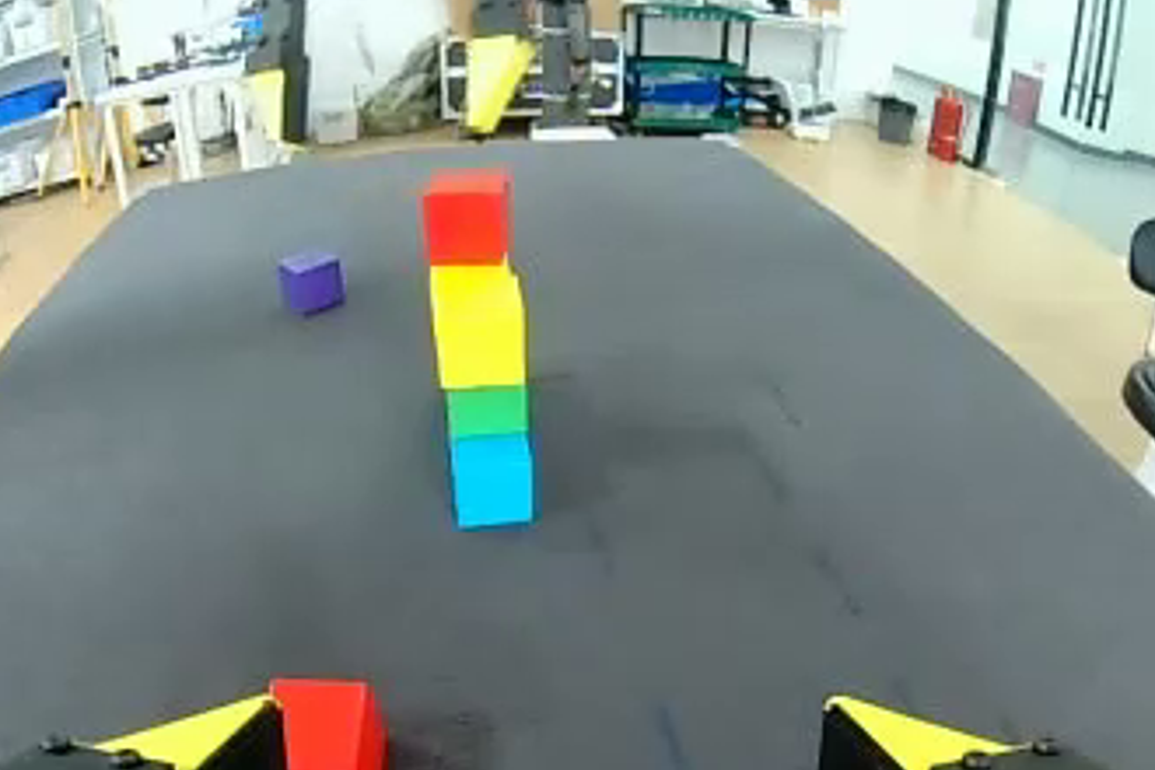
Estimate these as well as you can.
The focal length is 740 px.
(1) Using the usual image convention with the origin at the top-left corner, which has a smaller row index: the red cube at (334, 736) or the purple cube at (313, 281)?
Solution: the purple cube
(2) A rope from the camera is just long enough to reach the purple cube at (313, 281). Would it reach the yellow cube at (474, 299) too?
Solution: yes
(3) With two side-by-side cameras at this spot, which would have the smaller pixel offset between views: the yellow cube at (474, 299) or the purple cube at (313, 281)?
Solution: the purple cube
